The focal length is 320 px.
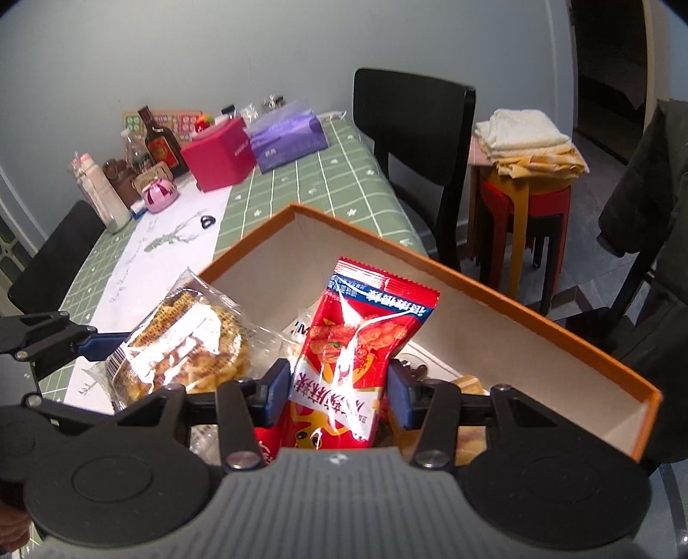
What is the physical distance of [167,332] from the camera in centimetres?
17.4

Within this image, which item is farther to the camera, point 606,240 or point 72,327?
point 606,240

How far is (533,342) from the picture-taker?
146 millimetres

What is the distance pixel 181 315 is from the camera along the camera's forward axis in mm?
183

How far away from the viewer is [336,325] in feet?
0.516

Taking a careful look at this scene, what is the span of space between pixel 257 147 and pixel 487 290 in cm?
57.5

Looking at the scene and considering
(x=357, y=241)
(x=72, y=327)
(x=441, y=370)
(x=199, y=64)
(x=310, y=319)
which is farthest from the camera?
(x=199, y=64)

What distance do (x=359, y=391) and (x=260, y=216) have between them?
17.07 inches

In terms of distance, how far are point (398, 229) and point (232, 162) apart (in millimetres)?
414

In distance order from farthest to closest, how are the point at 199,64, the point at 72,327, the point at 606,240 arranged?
the point at 199,64, the point at 606,240, the point at 72,327

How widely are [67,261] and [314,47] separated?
914 mm

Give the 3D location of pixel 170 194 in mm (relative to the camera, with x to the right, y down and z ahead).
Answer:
(-418, -234, 689)

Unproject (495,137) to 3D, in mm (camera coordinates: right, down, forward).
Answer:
(389, -384, 681)

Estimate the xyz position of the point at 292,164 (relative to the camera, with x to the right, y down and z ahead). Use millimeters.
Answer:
(-100, -254, 617)

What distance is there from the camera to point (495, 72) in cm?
77.0

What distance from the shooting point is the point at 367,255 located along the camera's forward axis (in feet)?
0.753

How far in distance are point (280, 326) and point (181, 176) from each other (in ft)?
2.492

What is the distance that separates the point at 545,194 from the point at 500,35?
547mm

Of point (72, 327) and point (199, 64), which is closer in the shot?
point (72, 327)

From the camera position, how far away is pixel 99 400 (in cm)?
33.4

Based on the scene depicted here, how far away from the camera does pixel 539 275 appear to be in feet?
3.654

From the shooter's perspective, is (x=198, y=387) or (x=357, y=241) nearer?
(x=198, y=387)

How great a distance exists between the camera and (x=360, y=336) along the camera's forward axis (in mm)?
150
